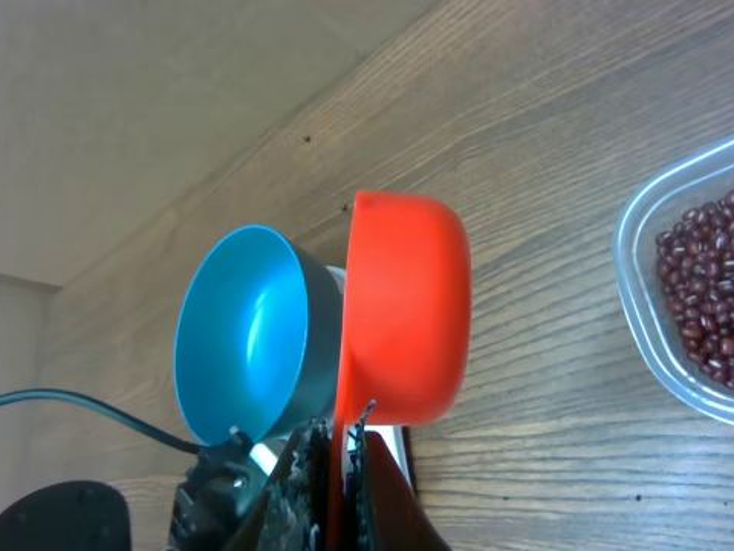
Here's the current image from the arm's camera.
Q1. does the point at x=158, y=492 sit further than 830 millimeters away from the lens
A: No B: Yes
A1. A

Q2. Am I right that the point at x=196, y=91 is closer to the camera than the point at x=326, y=286, or not?
A: No B: Yes
A2. A

Q3. Which is more close to camera, the point at x=595, y=410 or the point at x=107, y=256?
A: the point at x=107, y=256 B: the point at x=595, y=410
A3. B

Q4. From where this photo was taken, how far away is the point at x=118, y=69?
A: 1045 millimeters B: 477 millimeters
A4. B

Q5. Depth reading at the point at x=586, y=150?
A: 541 millimeters B: 329 millimeters
A5. B

Q6. Can you estimate how far the point at x=118, y=69 is from the point at x=326, y=286?
A: 165 millimeters B: 329 millimeters
A6. B

Q7. What is the true 3D distance from the point at x=107, y=256 to the point at x=586, y=150?
A: 451 millimeters B: 775 millimeters
A7. B

